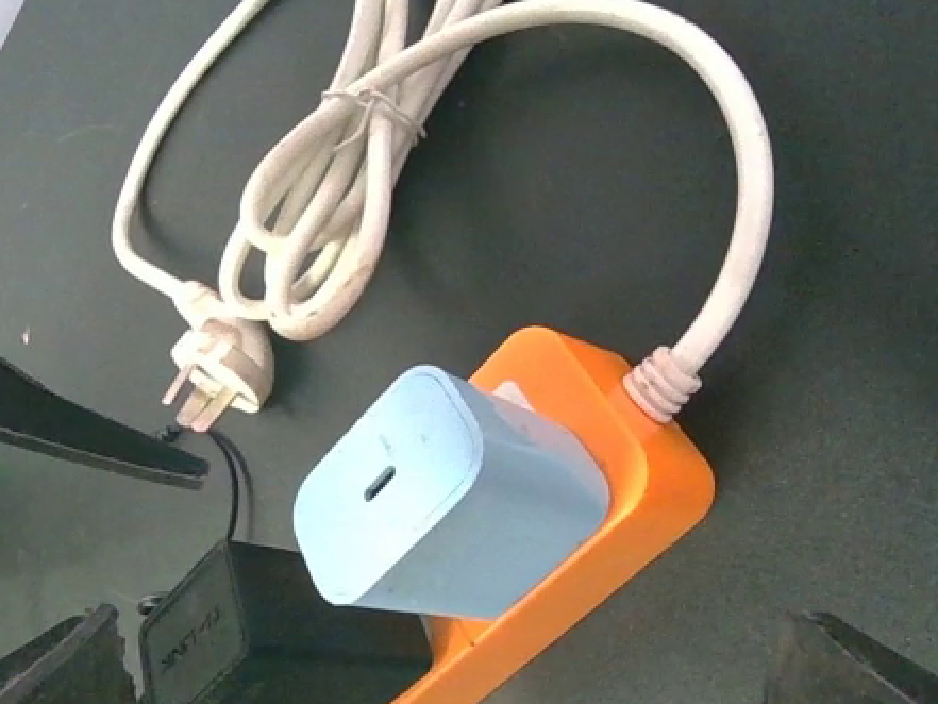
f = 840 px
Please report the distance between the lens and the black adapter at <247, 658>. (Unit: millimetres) About 148 mm
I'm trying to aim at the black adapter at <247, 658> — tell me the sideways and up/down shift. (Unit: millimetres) 35 mm left, then 39 mm down
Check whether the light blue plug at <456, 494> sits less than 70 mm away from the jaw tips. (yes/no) Yes
